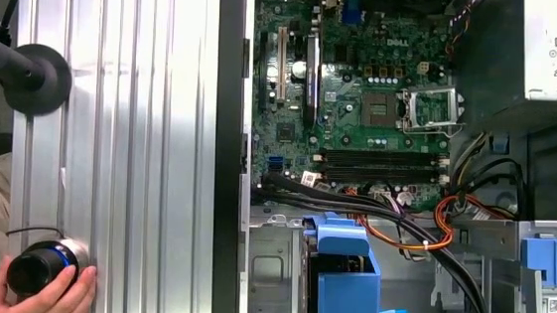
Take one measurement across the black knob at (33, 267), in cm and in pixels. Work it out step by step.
Real size ≈ 4.0 cm
Edge pixels: (21, 255), (49, 283)
Size in pixels = √((49 - 21)² + (283 - 255)²) = 40 px
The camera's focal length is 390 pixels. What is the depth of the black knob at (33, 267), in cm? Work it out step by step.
Depth = focal length × real size / size in pixels = 390 × 4.0 / 40 = 39.0 cm
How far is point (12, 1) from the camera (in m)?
0.449
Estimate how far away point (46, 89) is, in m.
0.451
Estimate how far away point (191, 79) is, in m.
0.470
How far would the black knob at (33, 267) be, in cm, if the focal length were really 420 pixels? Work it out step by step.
Depth = focal length × real size / size in pixels = 420 × 4.0 / 40 = 42.0 cm
